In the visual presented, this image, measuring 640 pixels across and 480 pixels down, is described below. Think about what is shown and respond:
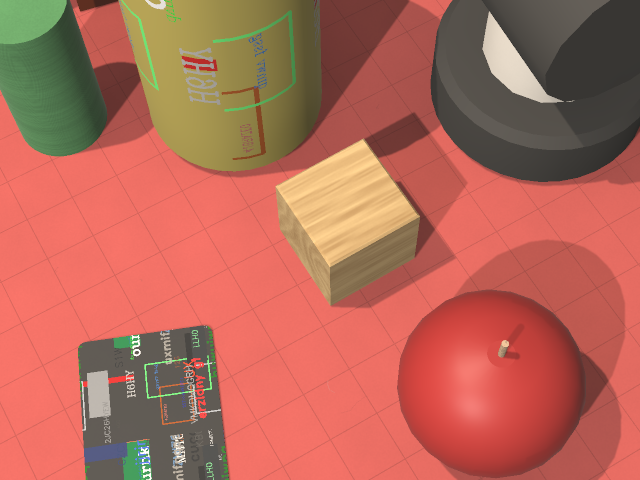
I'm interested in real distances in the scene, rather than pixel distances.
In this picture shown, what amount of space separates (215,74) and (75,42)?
65 mm

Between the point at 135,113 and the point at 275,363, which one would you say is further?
the point at 135,113

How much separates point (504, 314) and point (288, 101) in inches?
4.90

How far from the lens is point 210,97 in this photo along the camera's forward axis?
442 millimetres

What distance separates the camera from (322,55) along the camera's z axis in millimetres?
526

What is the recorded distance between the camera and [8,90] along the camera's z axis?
0.463m

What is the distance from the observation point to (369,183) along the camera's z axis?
1.483ft

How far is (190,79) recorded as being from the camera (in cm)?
43.3

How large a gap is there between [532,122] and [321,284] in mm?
107

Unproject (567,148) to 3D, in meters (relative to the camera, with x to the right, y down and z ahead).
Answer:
(0.099, -0.037, 0.468)

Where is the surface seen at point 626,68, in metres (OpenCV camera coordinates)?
(0.116, -0.065, 0.440)

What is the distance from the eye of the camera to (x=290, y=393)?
459mm

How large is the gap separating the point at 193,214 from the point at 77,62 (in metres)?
0.079

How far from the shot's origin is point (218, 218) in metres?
0.492

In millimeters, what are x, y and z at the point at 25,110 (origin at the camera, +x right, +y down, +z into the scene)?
(-119, -53, 473)

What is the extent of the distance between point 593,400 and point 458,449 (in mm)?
80

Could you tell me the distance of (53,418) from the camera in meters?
0.456

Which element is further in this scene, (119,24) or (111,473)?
(119,24)

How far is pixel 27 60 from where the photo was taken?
44.0cm

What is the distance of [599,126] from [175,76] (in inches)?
6.68
